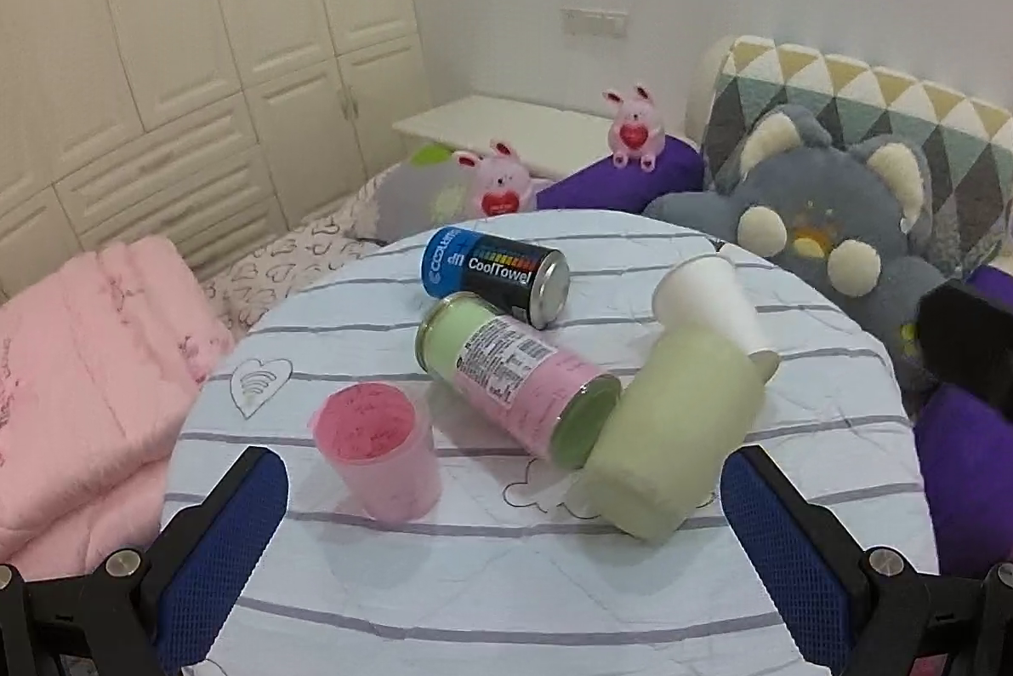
**Sanity check: how long is the pink cup at x=372, y=432 really? In inches, please.**
3.5 inches

**How far does the camera sit from the paper cup at x=703, y=290? In inches, please.**
13.1 inches

**Tell me how far into the scene the pink cup at x=372, y=432 sits, measured from the camera. In inches, please.**
12.5 inches

